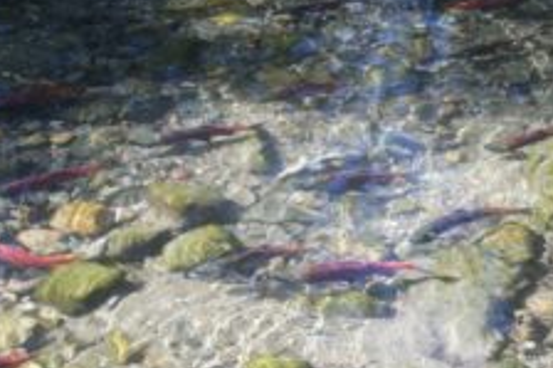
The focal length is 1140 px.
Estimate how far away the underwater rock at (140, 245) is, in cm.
540.6
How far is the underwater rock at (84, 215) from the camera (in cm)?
566.8
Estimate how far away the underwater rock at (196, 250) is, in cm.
529.7
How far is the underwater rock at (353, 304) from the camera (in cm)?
501.2
